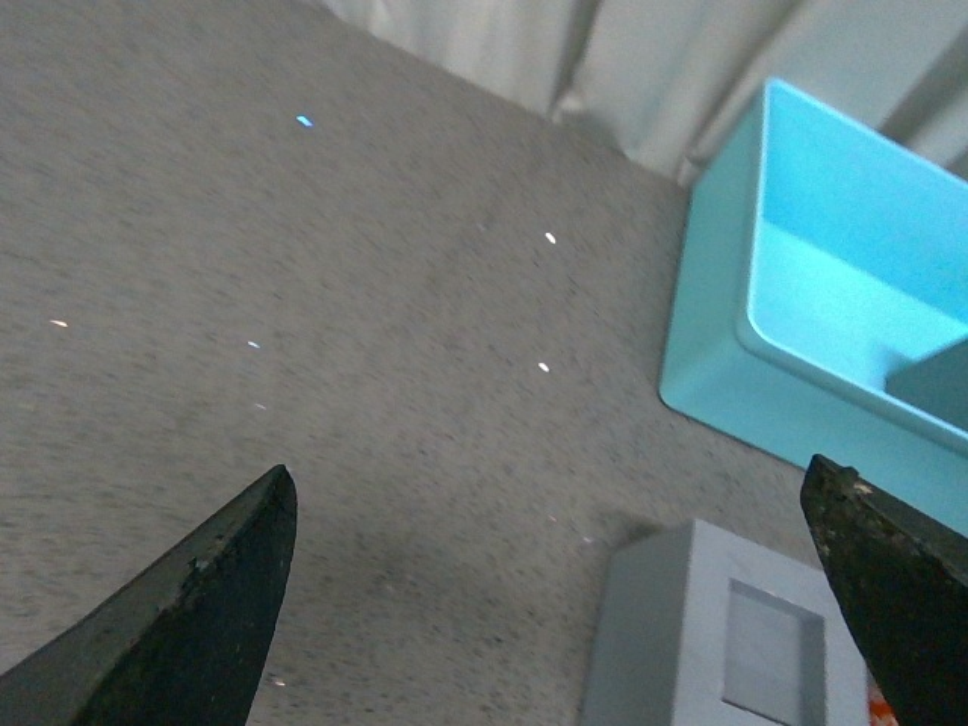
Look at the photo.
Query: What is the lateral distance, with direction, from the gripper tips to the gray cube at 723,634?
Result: About 3.4 in to the right, I think.
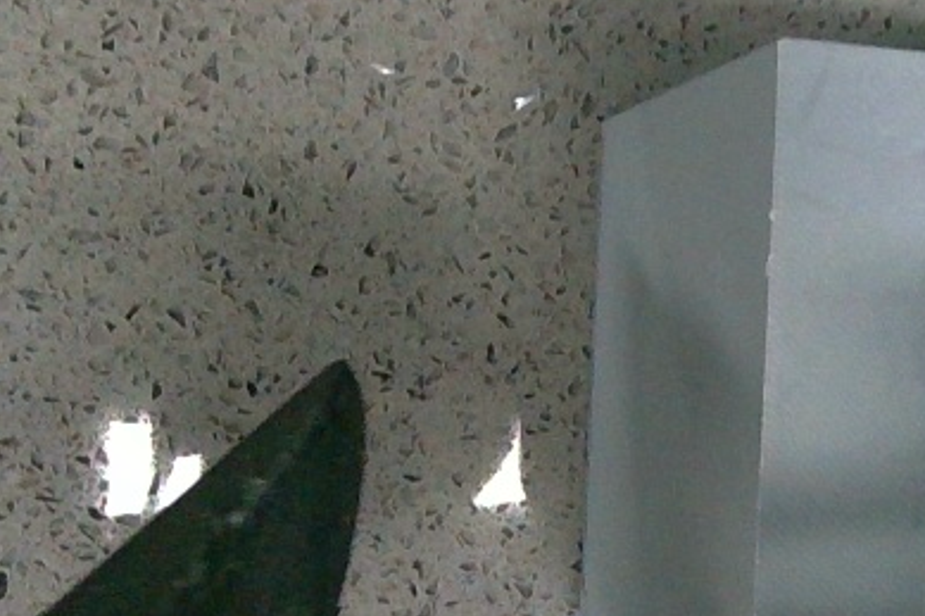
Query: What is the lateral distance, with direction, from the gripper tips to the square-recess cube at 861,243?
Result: About 0.6 in to the right, I think.
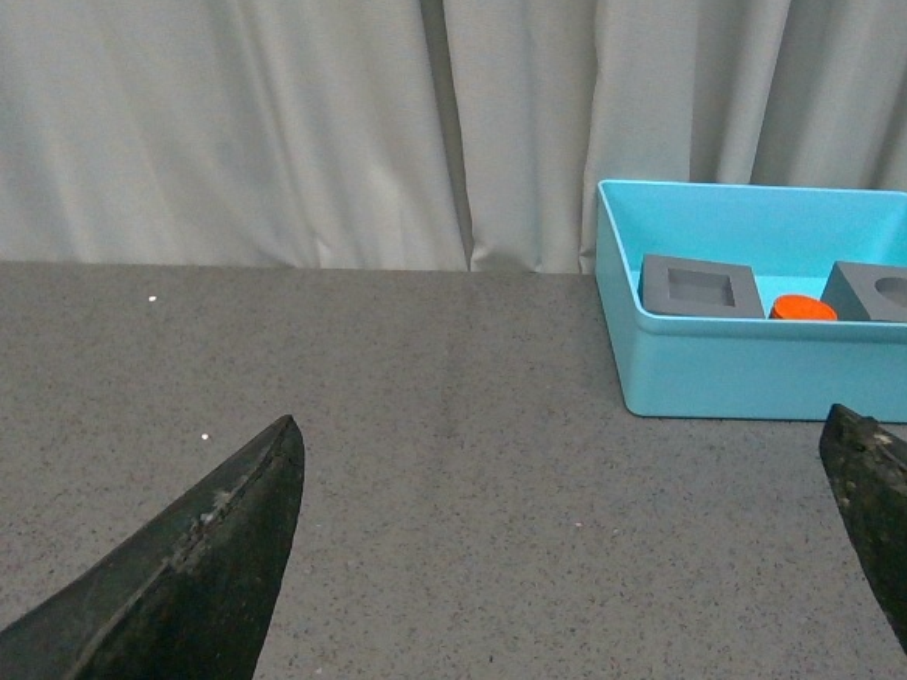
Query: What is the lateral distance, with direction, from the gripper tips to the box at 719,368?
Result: About 6.0 in to the right, I think.
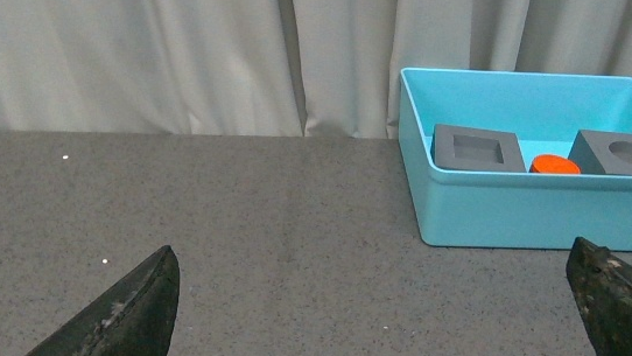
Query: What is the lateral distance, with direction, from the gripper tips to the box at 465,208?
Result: About 5.0 in to the right, I think.
